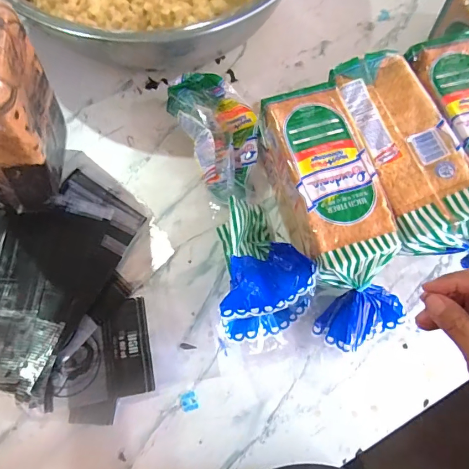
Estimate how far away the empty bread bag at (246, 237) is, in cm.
56.3
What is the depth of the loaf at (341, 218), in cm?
54.2
